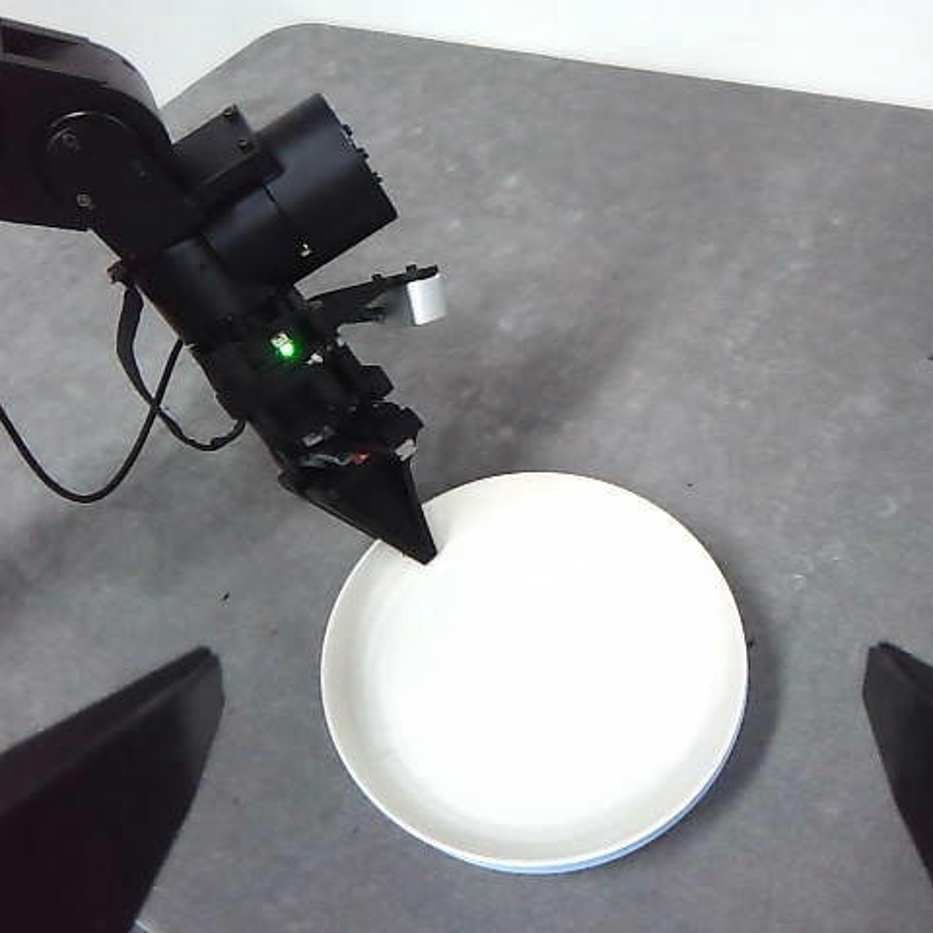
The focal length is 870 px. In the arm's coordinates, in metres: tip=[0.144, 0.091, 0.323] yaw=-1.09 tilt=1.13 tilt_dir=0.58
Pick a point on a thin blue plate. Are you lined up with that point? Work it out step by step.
Thin blue plate: at (537, 671)
Where the gripper would land if lowered vertically: below the picture
Error right in the picture ≈ -0.055 m
Error up in the picture ≈ 0.166 m
Picture right, in the arm's axes = (cos(yaw), sin(yaw)) = (cos(-1.09), sin(-1.09)) = (0.462, -0.887)
Picture up, in the arm's axes = (-sin(yaw), cos(yaw)) = (0.887, 0.462)
Move = error right × picture right + error up × picture up = -0.055 × (0.462, -0.887) + 0.166 × (0.887, 0.462) = (0.122, 0.125) m
Target = tip + move = (0.144, 0.091) + (0.122, 0.125) = (0.266, 0.216) m
Distance to move = √(0.122² + 0.125²) = 0.175 m
Lined up (within 0.02 m)? 0.175 ≥ 0.02, so no
